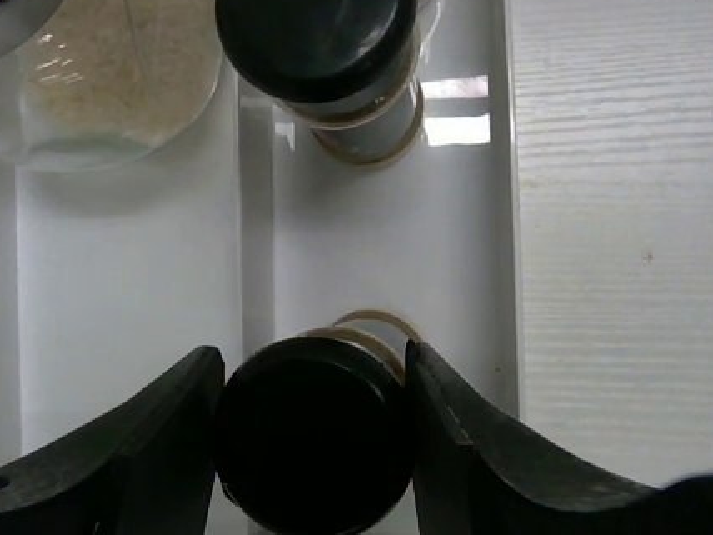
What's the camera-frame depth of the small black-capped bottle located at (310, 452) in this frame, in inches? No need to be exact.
5 in.
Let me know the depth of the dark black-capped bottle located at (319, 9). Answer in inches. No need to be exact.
5 in.
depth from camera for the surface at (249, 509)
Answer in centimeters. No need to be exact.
13 cm.
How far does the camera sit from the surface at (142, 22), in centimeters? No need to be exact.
17 cm.
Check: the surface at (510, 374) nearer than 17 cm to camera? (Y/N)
N.
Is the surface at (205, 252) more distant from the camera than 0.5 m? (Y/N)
N.
